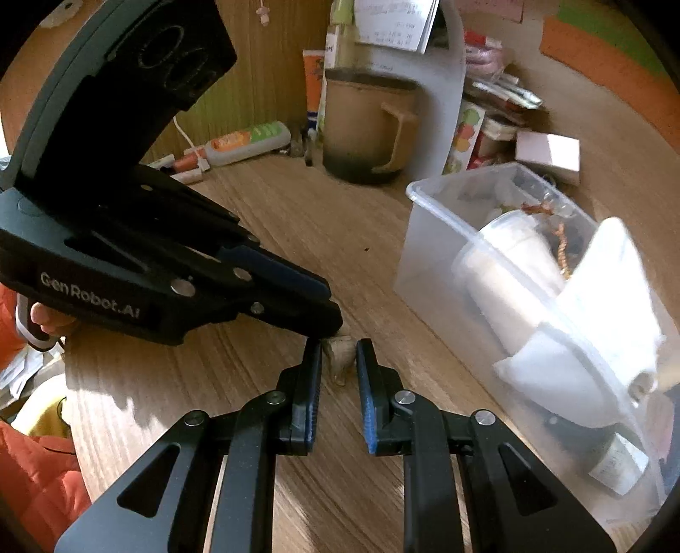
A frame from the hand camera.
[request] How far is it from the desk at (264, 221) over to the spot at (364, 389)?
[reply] 161 millimeters
